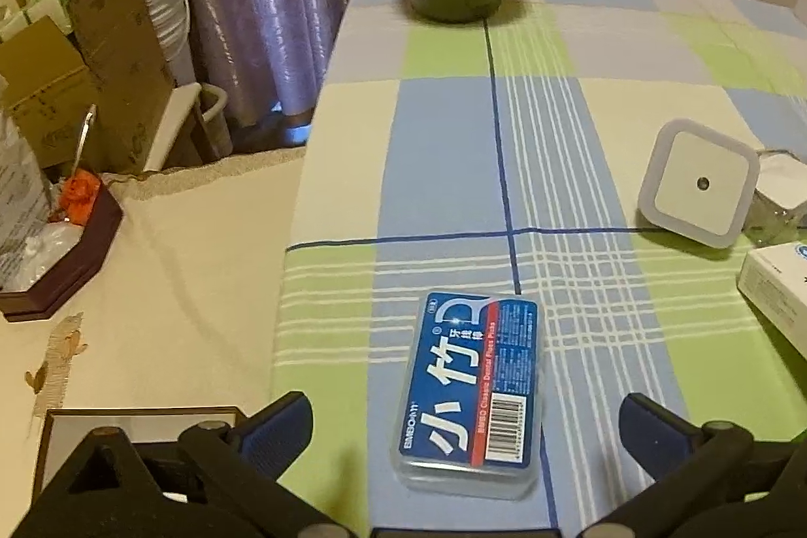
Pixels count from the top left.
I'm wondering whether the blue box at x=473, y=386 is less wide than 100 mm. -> Yes.
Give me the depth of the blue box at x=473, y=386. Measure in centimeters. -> It's 18.5 cm away.
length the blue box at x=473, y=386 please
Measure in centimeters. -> 8.5 cm, roughly.
